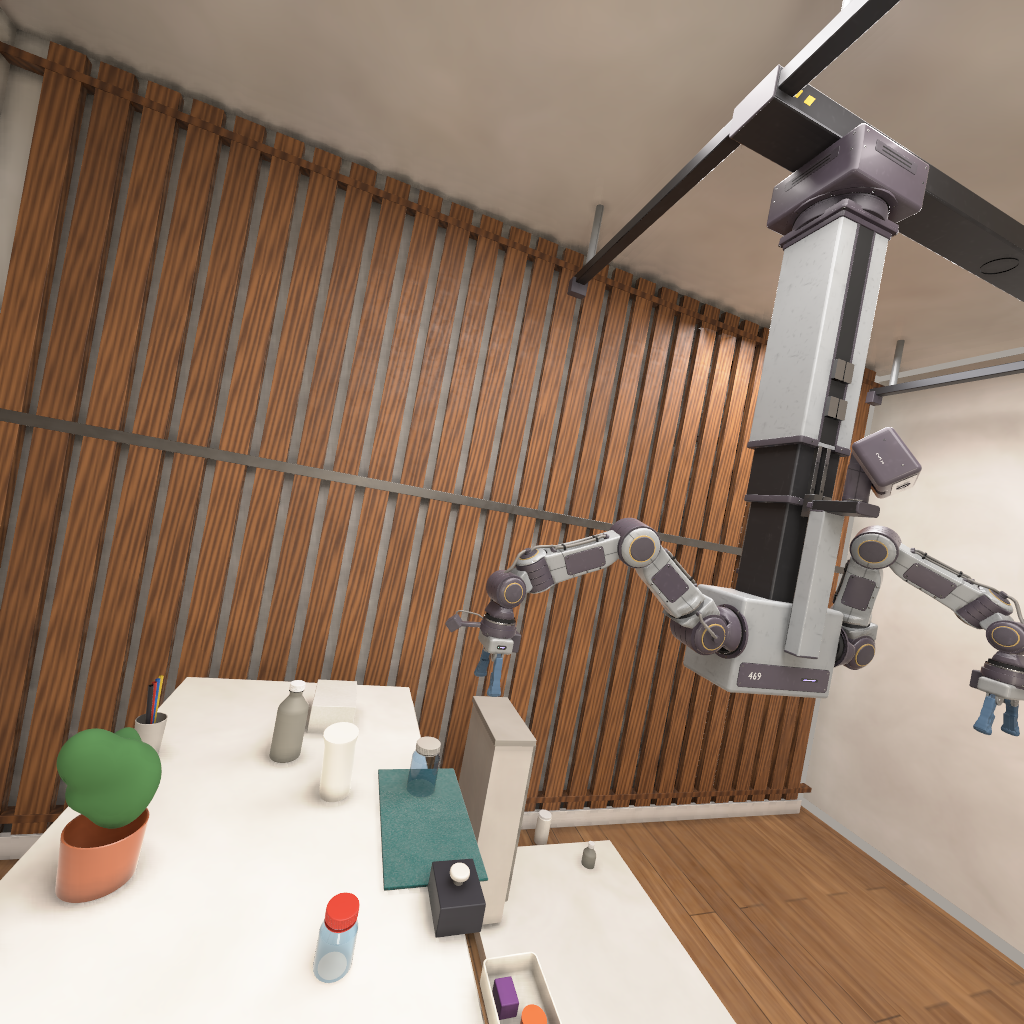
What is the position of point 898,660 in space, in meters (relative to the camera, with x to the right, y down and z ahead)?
(2.164, 0.832, 2.512)

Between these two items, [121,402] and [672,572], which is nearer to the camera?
[672,572]

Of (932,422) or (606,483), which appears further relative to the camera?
(932,422)

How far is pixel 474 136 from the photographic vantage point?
5.038 feet

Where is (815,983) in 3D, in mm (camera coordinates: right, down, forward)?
(1083, 1682, 1600)

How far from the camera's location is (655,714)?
2315 millimetres

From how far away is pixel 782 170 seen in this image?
1447 millimetres

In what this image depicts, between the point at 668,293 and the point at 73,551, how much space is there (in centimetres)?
264.0

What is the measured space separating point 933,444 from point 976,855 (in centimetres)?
204.3

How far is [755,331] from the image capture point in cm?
237.1

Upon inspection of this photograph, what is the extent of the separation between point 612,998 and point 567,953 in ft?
0.562

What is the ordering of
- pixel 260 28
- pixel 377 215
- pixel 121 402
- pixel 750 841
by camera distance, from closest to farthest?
pixel 260 28 < pixel 121 402 < pixel 377 215 < pixel 750 841

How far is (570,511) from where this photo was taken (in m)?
2.108

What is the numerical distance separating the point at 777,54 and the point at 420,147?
1132 mm

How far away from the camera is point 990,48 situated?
40.39 inches

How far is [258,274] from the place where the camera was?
1646 mm

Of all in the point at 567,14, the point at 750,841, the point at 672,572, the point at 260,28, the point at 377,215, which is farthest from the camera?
the point at 750,841

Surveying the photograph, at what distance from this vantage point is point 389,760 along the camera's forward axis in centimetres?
121.0

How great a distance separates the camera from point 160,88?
4.999 feet

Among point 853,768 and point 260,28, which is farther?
point 853,768

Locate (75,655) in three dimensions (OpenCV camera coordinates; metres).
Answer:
(-1.501, 0.493, 1.542)

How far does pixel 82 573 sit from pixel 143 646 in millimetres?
318

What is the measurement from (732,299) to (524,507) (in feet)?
4.889
